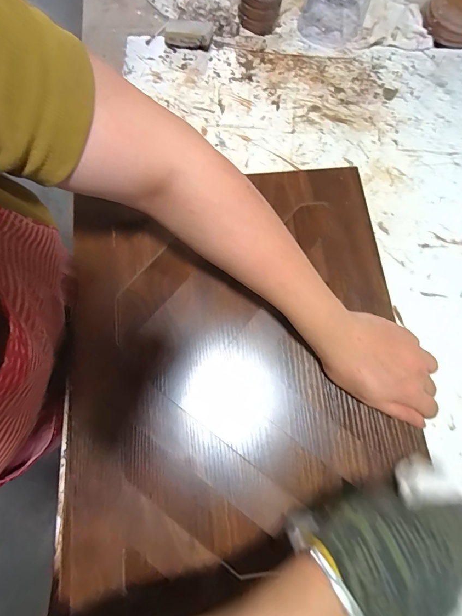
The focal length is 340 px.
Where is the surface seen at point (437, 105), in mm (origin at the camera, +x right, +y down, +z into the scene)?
(315, -313, 520)

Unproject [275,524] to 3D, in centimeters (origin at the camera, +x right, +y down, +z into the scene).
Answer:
(3.9, 19.0, 32.5)

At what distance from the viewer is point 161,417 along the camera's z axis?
0.333m

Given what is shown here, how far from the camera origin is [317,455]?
1.112ft

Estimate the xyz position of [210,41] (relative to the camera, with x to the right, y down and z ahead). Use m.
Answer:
(-0.033, -0.423, 0.509)

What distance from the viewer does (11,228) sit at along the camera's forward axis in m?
0.218

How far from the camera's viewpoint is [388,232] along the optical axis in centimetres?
46.7

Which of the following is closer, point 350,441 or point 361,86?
point 350,441

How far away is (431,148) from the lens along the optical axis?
1.650ft

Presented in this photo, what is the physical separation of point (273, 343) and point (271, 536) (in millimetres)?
168

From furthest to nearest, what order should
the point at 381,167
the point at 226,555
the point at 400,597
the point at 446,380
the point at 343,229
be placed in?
the point at 381,167 → the point at 446,380 → the point at 343,229 → the point at 226,555 → the point at 400,597

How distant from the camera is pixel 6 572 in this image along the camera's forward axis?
3.484ft

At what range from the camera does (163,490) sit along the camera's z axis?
321 mm

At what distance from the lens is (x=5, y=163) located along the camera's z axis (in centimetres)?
18.5

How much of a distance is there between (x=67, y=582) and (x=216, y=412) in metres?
0.187

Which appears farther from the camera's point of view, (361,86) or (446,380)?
(361,86)

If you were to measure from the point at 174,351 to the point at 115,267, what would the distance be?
110mm

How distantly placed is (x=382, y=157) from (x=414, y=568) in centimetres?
47.0

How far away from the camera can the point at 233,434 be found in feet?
1.107

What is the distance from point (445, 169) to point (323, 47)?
27.4 centimetres

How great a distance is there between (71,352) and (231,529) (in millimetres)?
222

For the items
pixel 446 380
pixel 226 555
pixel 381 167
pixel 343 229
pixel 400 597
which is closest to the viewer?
pixel 400 597

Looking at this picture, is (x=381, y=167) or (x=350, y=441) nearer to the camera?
(x=350, y=441)
